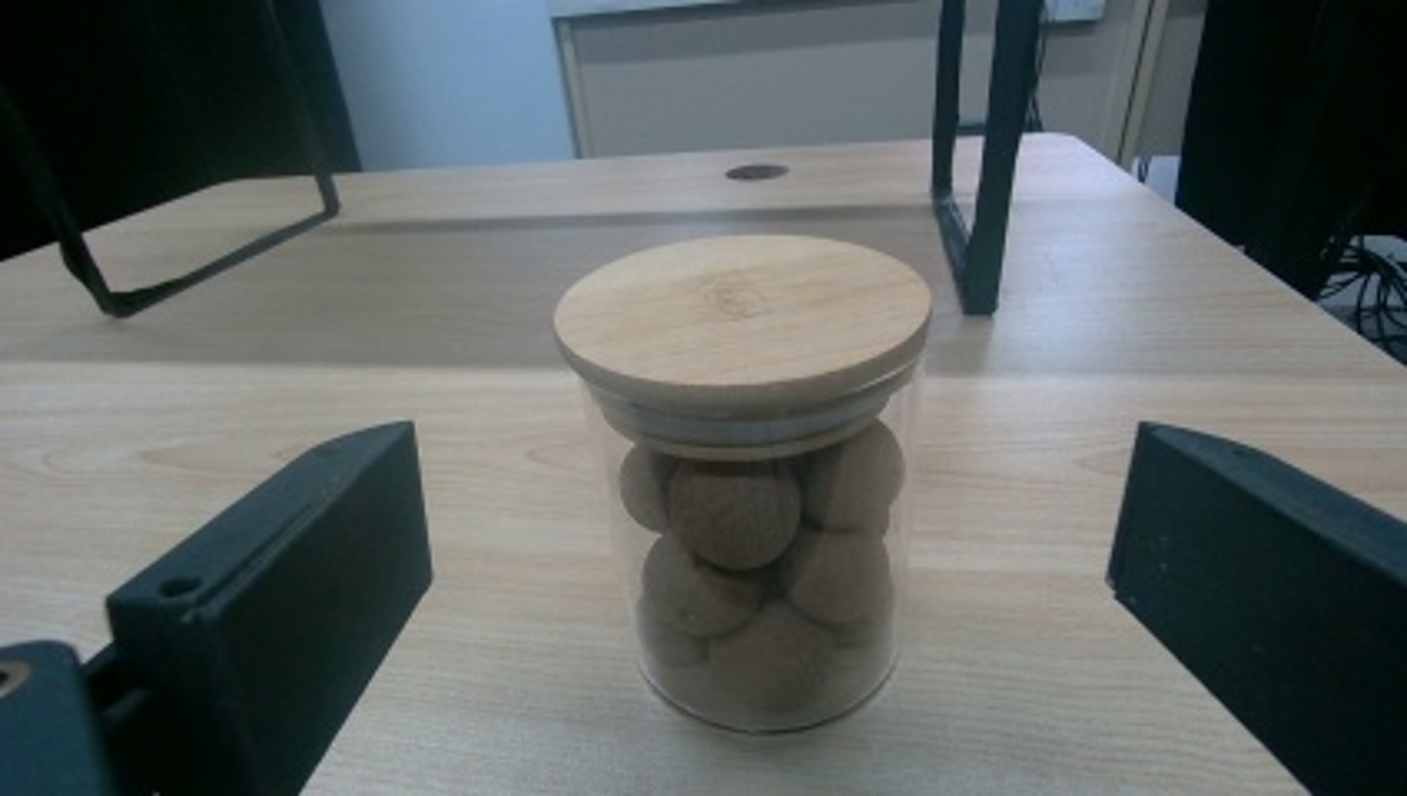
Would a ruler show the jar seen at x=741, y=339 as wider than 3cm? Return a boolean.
True
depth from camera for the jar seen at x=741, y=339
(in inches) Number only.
5
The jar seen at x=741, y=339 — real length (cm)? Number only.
11
